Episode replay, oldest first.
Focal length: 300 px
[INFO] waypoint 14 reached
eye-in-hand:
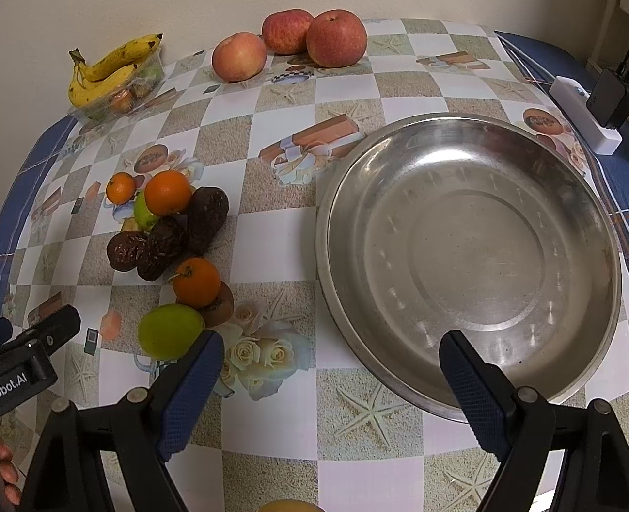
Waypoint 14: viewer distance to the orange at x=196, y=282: 0.20 m
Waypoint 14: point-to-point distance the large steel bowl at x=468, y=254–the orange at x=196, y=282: 0.20 m
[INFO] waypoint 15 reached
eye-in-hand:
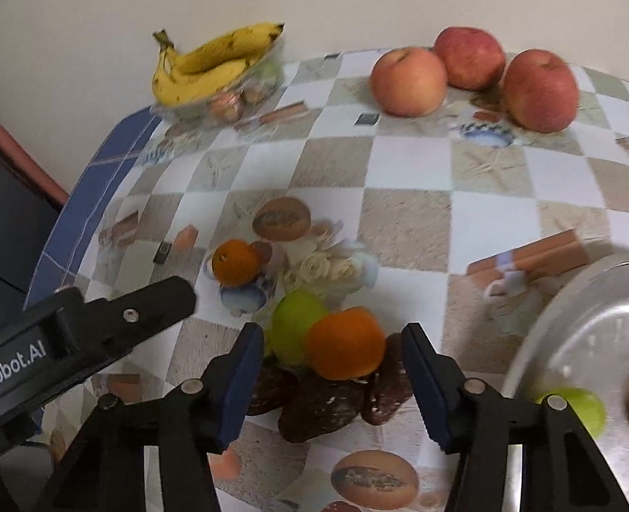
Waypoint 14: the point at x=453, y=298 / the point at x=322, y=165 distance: 0.16 m
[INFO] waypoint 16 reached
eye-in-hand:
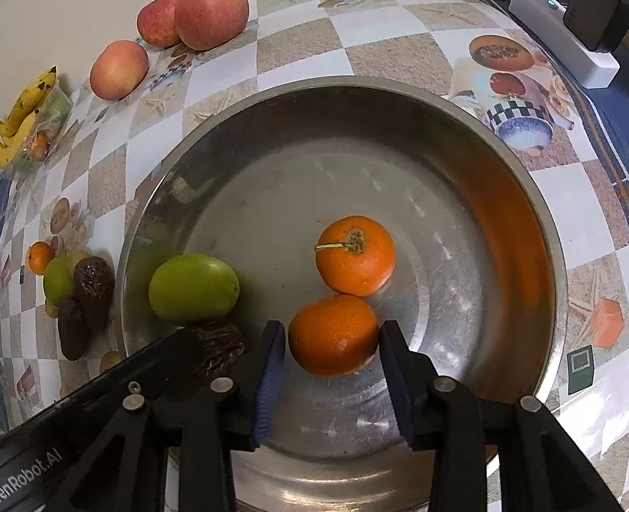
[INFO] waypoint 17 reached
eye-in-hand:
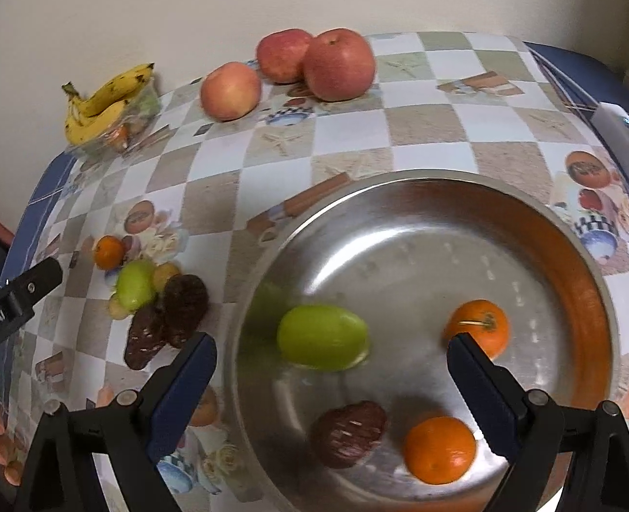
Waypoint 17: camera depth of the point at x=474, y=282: 0.17 m
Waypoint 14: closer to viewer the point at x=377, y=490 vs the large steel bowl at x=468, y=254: the point at x=377, y=490
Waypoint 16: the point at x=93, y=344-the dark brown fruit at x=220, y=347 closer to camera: the dark brown fruit at x=220, y=347
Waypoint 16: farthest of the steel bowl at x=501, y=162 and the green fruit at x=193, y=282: the green fruit
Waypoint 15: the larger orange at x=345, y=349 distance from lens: 0.13 m
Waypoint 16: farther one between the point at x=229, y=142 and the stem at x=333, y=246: the point at x=229, y=142
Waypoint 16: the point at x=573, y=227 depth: 0.12 m
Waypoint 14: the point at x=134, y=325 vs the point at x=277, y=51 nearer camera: the point at x=134, y=325
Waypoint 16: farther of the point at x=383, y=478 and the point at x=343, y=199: the point at x=343, y=199
